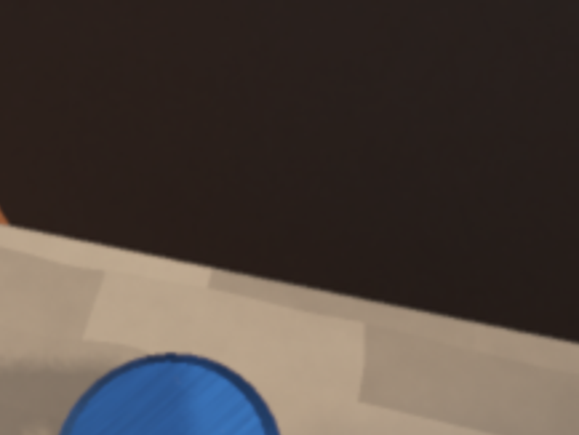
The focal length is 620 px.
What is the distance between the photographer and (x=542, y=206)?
0.528 m

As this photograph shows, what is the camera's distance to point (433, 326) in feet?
0.980

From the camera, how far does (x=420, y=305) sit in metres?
0.696

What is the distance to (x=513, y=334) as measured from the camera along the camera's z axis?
299 mm

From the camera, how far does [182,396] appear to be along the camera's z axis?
0.447 ft

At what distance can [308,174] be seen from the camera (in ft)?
1.800

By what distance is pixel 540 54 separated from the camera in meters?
0.416
